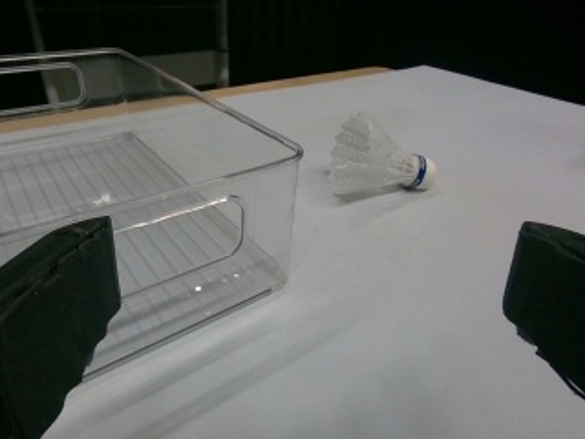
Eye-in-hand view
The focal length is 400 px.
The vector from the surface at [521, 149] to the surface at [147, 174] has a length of 366 millimeters.
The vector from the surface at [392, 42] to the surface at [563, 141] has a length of 796 millimeters.
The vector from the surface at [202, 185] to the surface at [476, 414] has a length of 144 millimeters.
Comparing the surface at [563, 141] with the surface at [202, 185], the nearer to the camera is the surface at [202, 185].
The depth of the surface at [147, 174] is 306 millimeters.
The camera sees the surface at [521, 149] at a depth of 415 millimeters.
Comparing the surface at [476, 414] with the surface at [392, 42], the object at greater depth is the surface at [392, 42].
